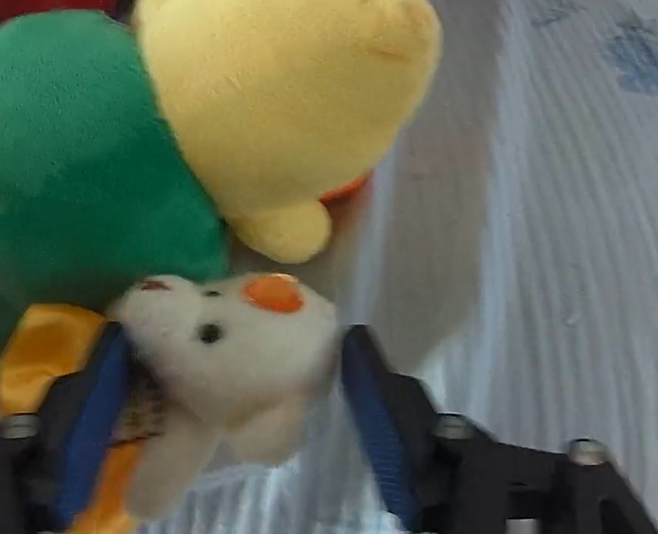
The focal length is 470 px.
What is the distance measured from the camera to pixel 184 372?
4.14 inches

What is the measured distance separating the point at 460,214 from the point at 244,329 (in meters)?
0.111

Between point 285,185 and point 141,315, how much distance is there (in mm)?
57

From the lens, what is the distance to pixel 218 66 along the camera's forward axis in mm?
115

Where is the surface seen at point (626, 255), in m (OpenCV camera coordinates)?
(0.122, 0.000, 0.166)

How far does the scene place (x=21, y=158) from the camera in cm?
11.1

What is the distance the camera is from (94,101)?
0.382 feet

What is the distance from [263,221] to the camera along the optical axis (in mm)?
163

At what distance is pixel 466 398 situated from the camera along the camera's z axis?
0.507ft

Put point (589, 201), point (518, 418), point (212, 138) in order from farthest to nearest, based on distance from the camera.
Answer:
point (589, 201)
point (518, 418)
point (212, 138)

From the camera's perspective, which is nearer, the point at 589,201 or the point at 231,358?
the point at 231,358

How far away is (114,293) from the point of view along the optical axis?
13.5 cm

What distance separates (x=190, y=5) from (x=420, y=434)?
0.122 metres

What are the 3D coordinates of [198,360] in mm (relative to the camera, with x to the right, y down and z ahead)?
(-29, 22, 105)

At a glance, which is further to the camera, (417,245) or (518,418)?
(417,245)

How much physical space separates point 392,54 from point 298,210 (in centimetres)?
7.3

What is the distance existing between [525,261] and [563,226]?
0.024 m

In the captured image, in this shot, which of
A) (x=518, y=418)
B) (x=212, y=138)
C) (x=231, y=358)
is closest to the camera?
(x=231, y=358)

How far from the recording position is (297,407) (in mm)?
109

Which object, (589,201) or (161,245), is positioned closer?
(161,245)

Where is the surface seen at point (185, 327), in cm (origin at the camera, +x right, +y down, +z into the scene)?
(-3.3, 1.5, 10.8)

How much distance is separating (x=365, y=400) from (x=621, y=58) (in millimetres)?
234

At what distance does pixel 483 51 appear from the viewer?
8.73 inches
